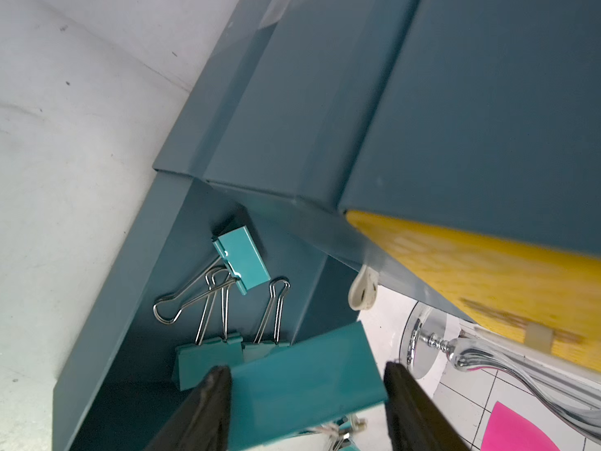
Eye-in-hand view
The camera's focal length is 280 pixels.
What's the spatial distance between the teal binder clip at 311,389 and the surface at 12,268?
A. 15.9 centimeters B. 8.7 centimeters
A.
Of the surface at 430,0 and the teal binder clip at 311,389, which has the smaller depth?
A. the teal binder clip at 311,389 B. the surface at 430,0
B.
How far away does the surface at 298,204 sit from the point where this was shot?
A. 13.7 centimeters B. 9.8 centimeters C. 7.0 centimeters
C.
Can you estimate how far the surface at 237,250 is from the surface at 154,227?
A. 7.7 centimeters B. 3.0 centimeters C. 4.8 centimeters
A.
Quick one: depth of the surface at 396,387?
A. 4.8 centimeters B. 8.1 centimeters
B.
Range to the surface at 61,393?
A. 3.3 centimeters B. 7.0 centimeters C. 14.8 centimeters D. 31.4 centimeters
C.
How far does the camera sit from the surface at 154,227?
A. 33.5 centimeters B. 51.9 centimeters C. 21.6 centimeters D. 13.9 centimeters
D.
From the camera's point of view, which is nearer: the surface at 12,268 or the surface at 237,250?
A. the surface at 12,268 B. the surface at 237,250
A.
